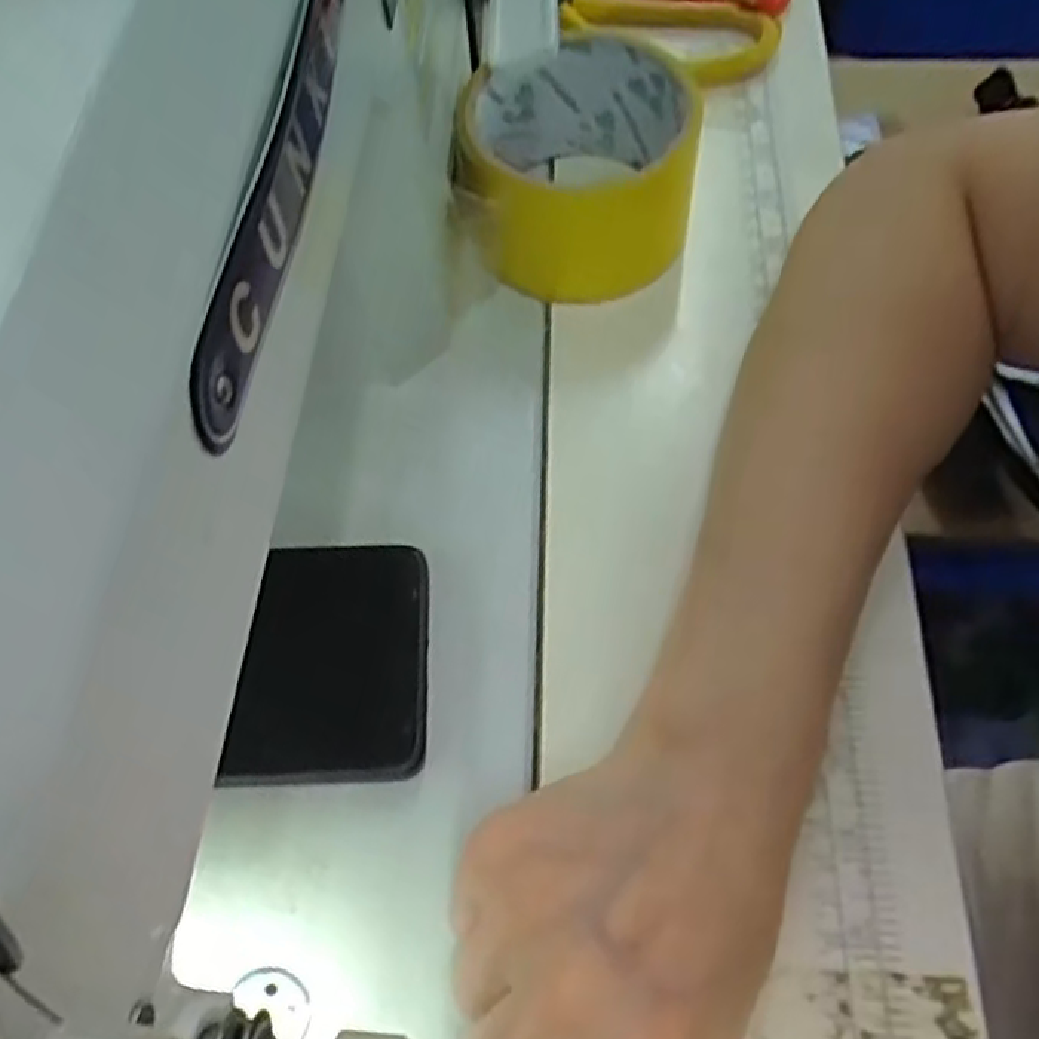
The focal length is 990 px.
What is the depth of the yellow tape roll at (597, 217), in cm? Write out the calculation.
Opposite edges: (577, 33), (577, 303)
Real size ~ 10.1 cm
Apparent size = 303 - 33 = 270 px
Distance = focal length * real size / apparent size = 990 * 10.1 / 270 = 37.0 cm
